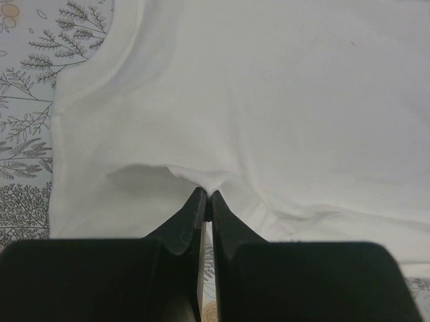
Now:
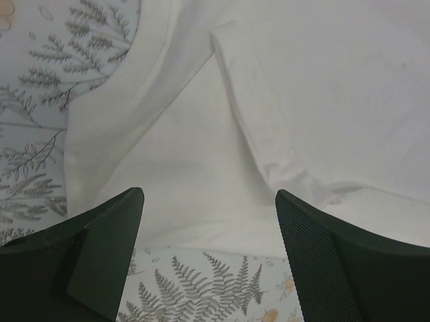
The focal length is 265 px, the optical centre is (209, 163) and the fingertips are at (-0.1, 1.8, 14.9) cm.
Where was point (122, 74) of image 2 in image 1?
[102, 52]
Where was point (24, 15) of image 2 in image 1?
[25, 15]
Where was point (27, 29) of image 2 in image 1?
[28, 25]
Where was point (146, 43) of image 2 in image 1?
[119, 33]
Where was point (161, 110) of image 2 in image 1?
[133, 83]
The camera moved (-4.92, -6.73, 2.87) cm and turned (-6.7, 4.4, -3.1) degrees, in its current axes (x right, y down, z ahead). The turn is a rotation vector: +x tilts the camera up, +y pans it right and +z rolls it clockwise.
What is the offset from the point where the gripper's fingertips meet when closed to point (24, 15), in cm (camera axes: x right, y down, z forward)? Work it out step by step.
In image 1: (25, 15)
Lens distortion: small
Without the rotation = (25, 15) rotated by (6.7, -4.4, 3.1) degrees = (-14, -52)
Parallax in y = -52 - 15 = -67 px
Pixels from centre = -52 - 163 = -215 px
Depth = (focal length · move down - pixels from centre · move ahead) / parallax = (265 · (-6.73) - (-215) · 2.87) / (-67) = (-1783.45 - (-617.05)) / (-67) = -1166.4 / (-67) = 17.4 cm
Right of the camera ≈ -12.4 cm
Down from the camera ≈ -10.0 cm
From the fingertips = (right, down, depth) - fingertips = (-12.4, -10.0, 17.4) - (-0.1, 1.8, 14.9) = (-12.3, -11.8, 2.5) cm
Would closing now pinch that exact spot? no
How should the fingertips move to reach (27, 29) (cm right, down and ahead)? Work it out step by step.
In image 1: (28, 25)
Lens distortion: small
Without the rotation = (28, 25) rotated by (6.7, -4.4, 3.1) degrees = (-10, -39)
Parallax in y = -39 - 29 = -68 px
Pixels from centre = -39 - 163 = -202 px
Depth = (focal length · move down - pixels from centre · move ahead) / parallax = (265 · (-6.73) - (-202) · 2.87) / (-68) = (-1783.45 - (-579.74)) / (-68) = -1203.71 / (-68) = 17.7 cm
Right of the camera ≈ -12.4 cm
Down from the camera ≈ -9.2 cm
From the fingertips = (right, down, depth) - fingertips = (-12.4, -9.2, 17.7) - (-0.1, 1.8, 14.9) = (-12.3, -11.0, 2.8) cm
Would closing now pinch that exact spot? no
